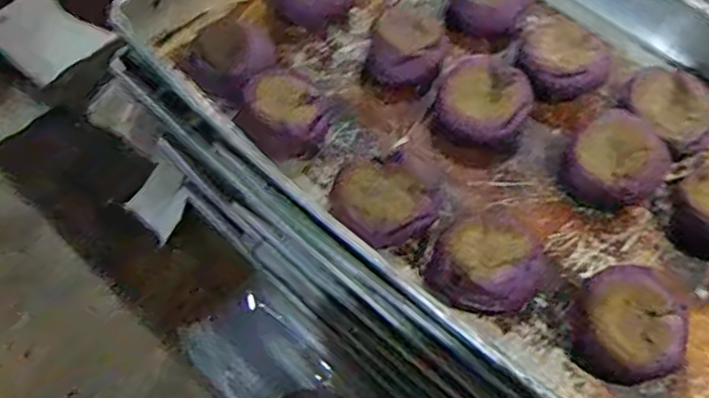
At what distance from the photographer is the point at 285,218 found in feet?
1.799

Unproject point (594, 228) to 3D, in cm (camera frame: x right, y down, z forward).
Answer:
(20.3, 2.5, 53.1)

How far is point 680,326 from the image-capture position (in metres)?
0.455

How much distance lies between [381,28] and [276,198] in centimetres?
19.6

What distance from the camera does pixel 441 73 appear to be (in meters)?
0.598

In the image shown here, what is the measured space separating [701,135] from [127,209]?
2.069 ft

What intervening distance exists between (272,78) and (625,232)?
13.07 inches

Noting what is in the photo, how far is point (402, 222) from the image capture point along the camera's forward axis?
497mm

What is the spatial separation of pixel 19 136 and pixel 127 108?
0.178 metres

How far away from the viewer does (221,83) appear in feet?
1.881

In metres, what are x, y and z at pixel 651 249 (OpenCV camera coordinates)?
(0.249, 0.042, 0.524)

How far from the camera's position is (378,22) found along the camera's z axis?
1.982ft

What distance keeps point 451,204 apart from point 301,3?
257 mm

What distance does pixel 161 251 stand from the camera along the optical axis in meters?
0.775

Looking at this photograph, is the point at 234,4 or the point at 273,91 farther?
the point at 234,4

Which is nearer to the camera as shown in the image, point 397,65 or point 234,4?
point 397,65

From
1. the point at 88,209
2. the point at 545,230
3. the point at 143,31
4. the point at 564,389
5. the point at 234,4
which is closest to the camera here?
the point at 564,389

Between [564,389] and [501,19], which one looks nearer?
[564,389]

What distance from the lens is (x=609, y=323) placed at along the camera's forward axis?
452 mm

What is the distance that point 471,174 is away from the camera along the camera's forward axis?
55.3 cm

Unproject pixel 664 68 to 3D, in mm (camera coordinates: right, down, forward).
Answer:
(295, -124, 595)

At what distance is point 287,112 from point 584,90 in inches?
11.14

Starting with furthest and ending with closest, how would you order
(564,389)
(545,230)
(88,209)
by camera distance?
(88,209) → (545,230) → (564,389)
